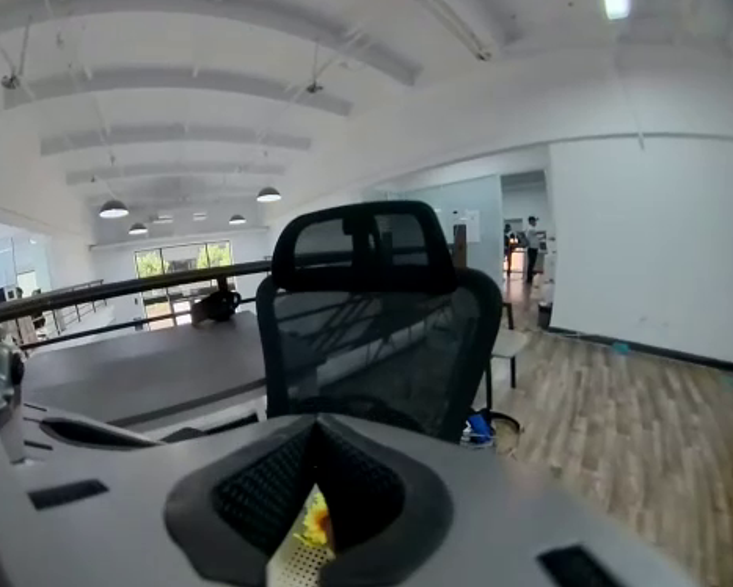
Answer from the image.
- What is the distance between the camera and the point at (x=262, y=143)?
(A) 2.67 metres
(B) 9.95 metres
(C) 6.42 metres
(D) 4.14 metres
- (D) 4.14 metres
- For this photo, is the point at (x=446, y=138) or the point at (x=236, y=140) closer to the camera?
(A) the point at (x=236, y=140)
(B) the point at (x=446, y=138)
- (B) the point at (x=446, y=138)
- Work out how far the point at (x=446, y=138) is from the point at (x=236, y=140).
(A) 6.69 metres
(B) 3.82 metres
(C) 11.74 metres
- (B) 3.82 metres
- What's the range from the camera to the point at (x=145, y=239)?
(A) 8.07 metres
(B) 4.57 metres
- (B) 4.57 metres
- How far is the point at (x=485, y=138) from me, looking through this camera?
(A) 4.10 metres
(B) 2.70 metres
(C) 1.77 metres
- (B) 2.70 metres
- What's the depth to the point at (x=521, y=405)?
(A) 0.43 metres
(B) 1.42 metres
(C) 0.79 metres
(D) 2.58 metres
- (B) 1.42 metres
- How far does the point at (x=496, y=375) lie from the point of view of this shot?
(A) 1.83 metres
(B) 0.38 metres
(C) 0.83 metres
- (A) 1.83 metres
